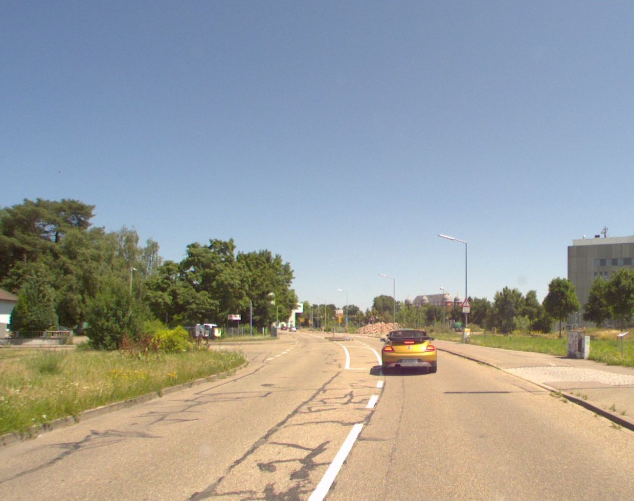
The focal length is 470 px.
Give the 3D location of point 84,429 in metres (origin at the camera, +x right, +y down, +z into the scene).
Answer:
(-3.74, 2.99, 8.57)

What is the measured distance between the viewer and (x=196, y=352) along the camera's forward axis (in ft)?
85.4

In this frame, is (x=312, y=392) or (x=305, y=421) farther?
(x=312, y=392)

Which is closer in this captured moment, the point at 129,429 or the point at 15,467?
the point at 15,467

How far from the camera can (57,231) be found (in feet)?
258

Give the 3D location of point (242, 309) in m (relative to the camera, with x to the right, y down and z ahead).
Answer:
(-7.79, 6.70, 55.83)

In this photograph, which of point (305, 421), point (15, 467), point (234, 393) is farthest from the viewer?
point (234, 393)

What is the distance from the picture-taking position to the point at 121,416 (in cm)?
969

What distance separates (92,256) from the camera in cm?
7120

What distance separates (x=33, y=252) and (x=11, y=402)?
252ft

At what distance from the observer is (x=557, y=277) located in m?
50.0

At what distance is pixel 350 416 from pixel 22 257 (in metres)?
76.6

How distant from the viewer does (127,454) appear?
21.3 ft

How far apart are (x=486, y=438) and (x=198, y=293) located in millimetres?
44516

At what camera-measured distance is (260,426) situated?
7.84 m

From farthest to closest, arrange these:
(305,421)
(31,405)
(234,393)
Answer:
(234,393), (31,405), (305,421)

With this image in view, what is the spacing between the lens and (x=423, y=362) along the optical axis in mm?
13696

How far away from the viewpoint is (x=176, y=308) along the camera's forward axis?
47.6 meters

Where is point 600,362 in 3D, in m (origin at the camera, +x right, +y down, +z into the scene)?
(10.15, 3.85, 14.99)

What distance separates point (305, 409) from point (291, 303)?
71.2m

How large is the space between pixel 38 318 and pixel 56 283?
98.8 ft

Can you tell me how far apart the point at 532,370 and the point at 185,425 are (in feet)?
35.3
